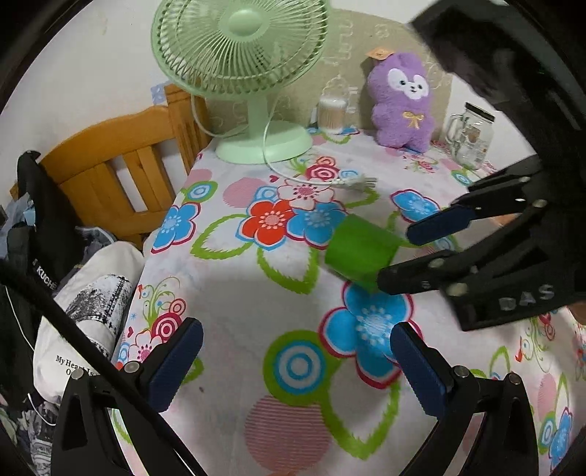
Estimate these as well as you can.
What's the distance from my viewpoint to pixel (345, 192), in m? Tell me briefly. Along the camera's viewing axis, pixel (345, 192) is 0.272m out.
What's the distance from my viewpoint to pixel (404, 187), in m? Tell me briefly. Along the camera's viewing axis, pixel (404, 187) is 0.285m out.
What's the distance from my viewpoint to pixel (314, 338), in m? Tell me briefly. Along the camera's viewing axis, pixel (314, 338) is 0.160m out.
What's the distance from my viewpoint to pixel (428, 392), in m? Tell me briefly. Along the camera's viewing axis, pixel (428, 392) is 0.063m out.
